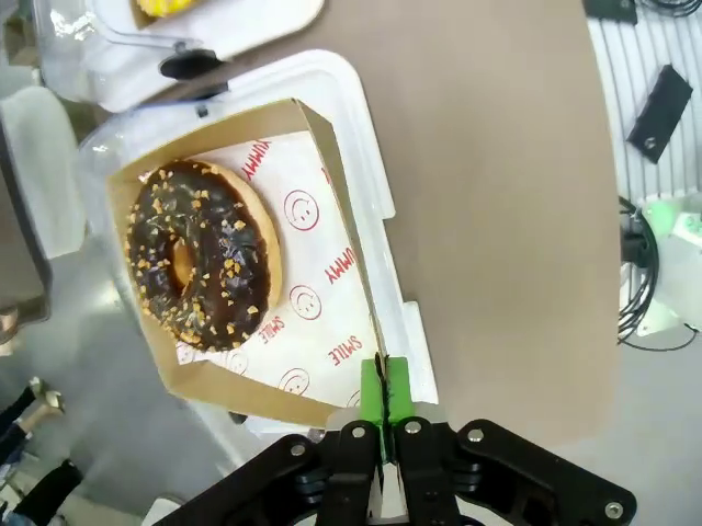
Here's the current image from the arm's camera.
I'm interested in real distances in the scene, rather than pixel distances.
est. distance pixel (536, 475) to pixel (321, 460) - 57 mm
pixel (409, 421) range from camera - 111 mm
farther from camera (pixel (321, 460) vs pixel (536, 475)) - pixel (321, 460)
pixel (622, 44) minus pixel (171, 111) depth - 62 mm
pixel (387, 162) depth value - 398 mm
